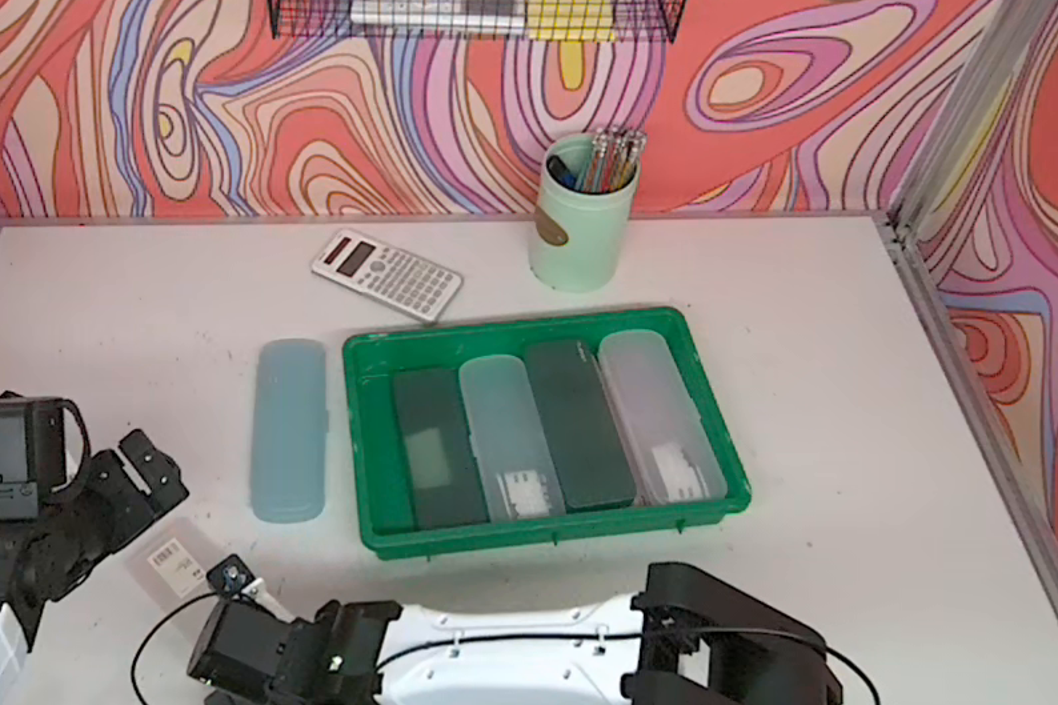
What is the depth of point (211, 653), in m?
0.659
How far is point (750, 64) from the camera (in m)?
1.109
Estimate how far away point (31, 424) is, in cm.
62.4
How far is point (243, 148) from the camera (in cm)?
119.0
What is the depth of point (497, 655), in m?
0.574
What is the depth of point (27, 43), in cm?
107.5
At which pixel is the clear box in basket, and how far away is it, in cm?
(387, 7), 83.2 cm
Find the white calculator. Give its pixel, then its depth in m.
(415, 285), 1.150 m
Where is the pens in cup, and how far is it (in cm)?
(613, 155), 106.2 cm
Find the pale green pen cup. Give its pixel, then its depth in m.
(580, 240), 1.099 m
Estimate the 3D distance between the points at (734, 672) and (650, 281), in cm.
70.2
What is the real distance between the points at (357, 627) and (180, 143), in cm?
71.5
